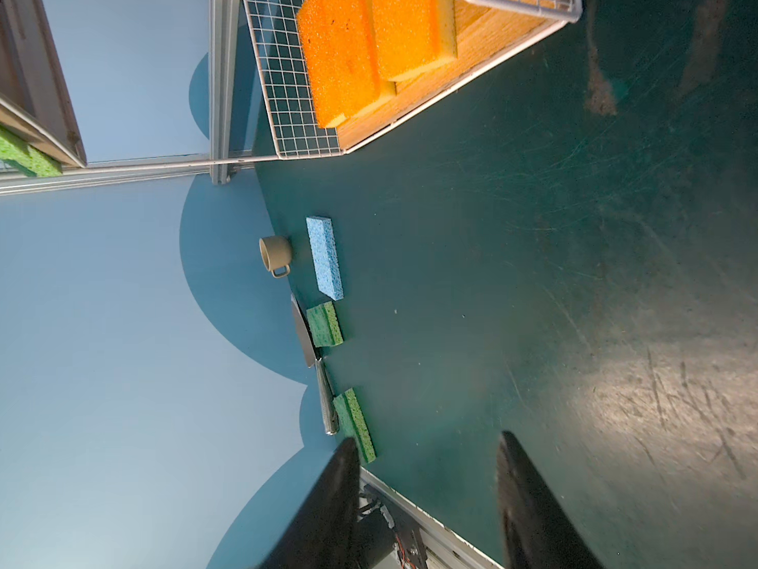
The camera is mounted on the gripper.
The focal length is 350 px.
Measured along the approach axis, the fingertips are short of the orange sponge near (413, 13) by 0.212 meters.
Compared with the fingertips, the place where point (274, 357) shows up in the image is higher.
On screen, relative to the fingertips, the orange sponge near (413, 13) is higher.
